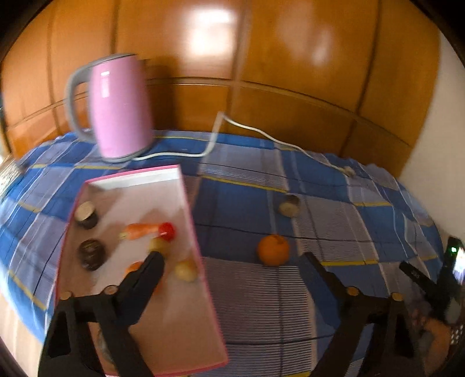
Prompt: What gripper opening do I need for the orange @ x=273, y=246?
A) 1 centimeter
B) 7 centimeters
C) 4 centimeters
D) 2 centimeters
Response: C)

Prompt: need distance the orange @ x=273, y=246 to the pink kettle @ x=120, y=118
A) 127 centimeters
B) 36 centimeters
C) 20 centimeters
D) 68 centimeters
Response: B)

